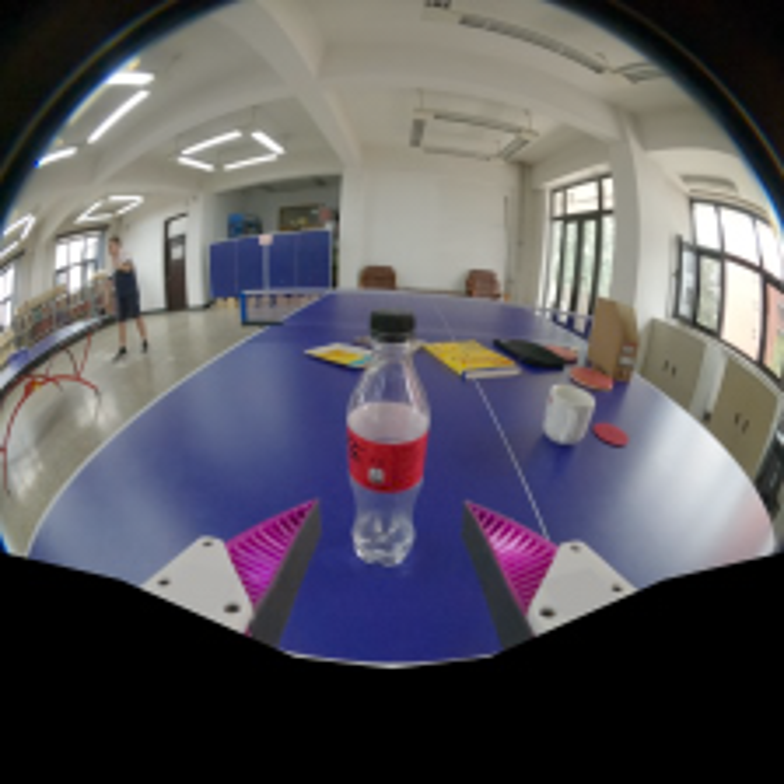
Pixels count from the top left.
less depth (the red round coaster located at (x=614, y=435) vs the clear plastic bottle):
clear plastic bottle
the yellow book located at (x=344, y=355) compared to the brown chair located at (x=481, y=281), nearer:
yellow book
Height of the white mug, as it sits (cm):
8.5
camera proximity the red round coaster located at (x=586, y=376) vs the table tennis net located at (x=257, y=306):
red round coaster
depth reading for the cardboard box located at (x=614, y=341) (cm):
83.2
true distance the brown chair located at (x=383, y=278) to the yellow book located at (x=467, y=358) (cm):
526.6
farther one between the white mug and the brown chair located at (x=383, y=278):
brown chair
